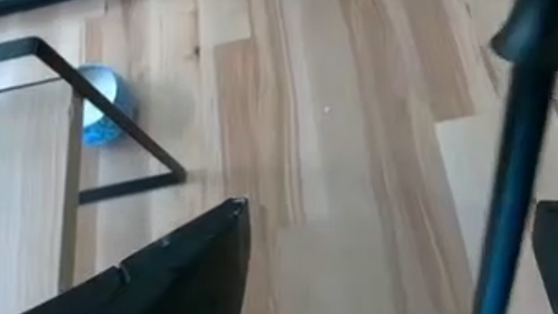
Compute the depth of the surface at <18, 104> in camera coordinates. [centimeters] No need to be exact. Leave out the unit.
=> 30
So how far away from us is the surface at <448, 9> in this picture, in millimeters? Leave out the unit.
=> 424
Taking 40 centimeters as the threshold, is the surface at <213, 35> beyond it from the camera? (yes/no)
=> yes
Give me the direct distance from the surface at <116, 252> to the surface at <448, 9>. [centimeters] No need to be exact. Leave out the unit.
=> 32
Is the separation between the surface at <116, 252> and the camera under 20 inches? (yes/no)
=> yes
